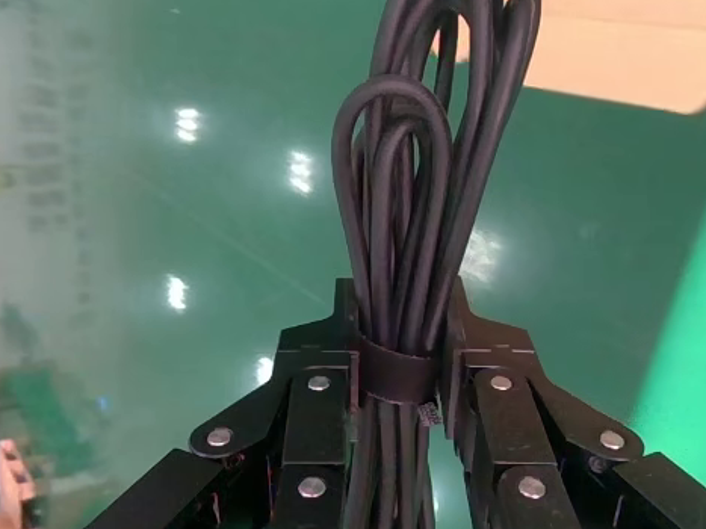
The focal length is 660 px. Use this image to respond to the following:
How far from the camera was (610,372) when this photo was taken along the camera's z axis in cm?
46.1

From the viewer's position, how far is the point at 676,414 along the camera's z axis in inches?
16.95

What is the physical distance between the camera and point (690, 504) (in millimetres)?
92

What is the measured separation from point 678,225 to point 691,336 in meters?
0.072

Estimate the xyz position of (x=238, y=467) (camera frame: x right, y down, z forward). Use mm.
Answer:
(-18, 33, 104)

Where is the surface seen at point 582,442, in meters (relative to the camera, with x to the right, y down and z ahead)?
(0.038, 0.029, 0.106)

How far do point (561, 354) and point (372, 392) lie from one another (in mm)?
377

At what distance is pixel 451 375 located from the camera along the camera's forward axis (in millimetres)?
133

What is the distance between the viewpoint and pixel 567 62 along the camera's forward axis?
453mm

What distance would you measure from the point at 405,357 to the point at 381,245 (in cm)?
2.5

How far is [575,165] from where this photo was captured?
462mm

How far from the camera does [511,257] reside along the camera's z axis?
1.670 ft

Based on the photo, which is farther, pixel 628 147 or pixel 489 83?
pixel 628 147

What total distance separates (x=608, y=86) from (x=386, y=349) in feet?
1.188

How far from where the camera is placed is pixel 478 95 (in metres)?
0.131

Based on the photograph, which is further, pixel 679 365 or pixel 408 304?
pixel 679 365

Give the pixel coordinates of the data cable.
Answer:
[431, 145]

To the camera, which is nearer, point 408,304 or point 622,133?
point 408,304
